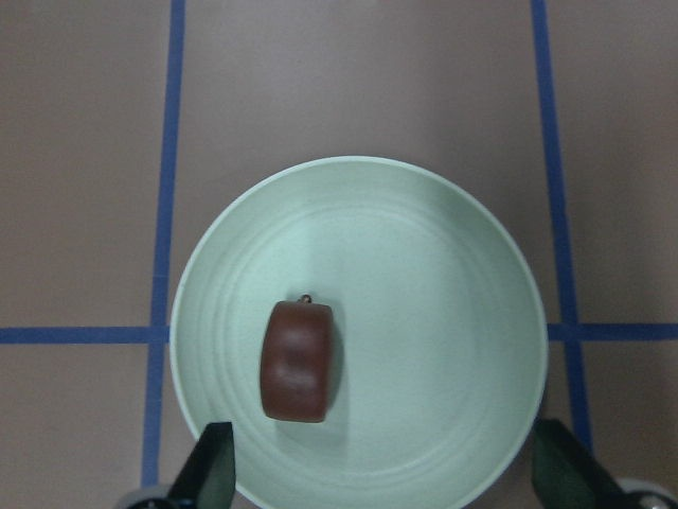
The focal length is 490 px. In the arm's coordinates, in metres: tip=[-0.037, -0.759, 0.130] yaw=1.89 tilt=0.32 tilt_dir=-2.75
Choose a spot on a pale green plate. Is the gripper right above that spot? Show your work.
Pale green plate: at (427, 285)
Going straight down, the gripper lands at: (369, 401)
Error right in the image ≈ 0.036 m
Error up in the image ≈ 0.066 m
Image right, in the arm's axes = (cos(yaw), sin(yaw)) = (cos(1.89), sin(1.89)) = (-0.314, 0.949)
Image up, in the arm's axes = (-sin(yaw), cos(yaw)) = (-0.949, -0.314)
Move = error right × image right + error up × image up = 0.036 × (-0.314, 0.949) + 0.066 × (-0.949, -0.314) = (-0.074, 0.013) m
New position = tip + move = (-0.037, -0.759) + (-0.074, 0.013) = (-0.111, -0.746) m
Distance to move = √((-0.074)² + 0.013²) = 0.075 m
Lined up (within 0.02 m)? 0.075 ≥ 0.02, so no
